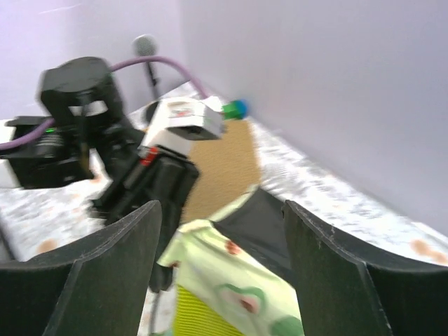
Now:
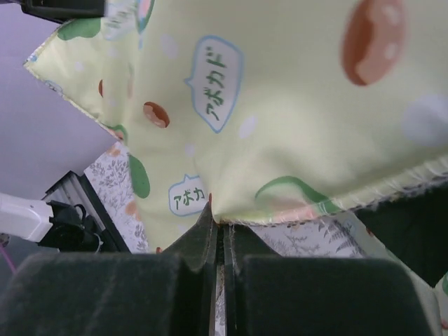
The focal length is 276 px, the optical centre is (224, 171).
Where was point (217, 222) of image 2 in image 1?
on the gripper
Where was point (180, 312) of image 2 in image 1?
on the gripper
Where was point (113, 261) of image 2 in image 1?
on the gripper
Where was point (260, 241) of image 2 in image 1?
on the gripper
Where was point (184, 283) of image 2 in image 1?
on the gripper
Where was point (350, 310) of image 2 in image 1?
on the gripper
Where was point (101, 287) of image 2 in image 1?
on the gripper
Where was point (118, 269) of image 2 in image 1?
on the gripper
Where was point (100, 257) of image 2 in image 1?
on the gripper
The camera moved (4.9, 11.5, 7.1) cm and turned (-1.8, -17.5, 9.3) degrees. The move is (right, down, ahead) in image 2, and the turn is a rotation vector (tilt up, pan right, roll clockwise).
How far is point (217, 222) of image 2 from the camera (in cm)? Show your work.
Match in image 1: it moves with the camera, so can't triangulate
Estimated depth ≈ 11.0 cm
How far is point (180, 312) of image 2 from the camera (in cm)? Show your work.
Match in image 1: it moves with the camera, so can't triangulate
Estimated depth ≈ 3.8 cm
